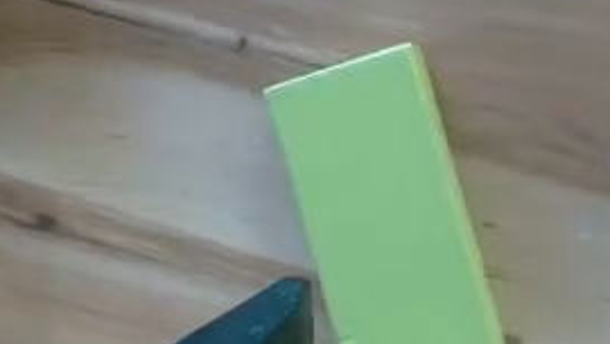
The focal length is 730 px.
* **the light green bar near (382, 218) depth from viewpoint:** 14 centimeters
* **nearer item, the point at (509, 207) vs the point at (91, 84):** The point at (509, 207)
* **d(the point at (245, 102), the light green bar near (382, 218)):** 4 centimeters
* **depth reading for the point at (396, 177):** 13 centimeters
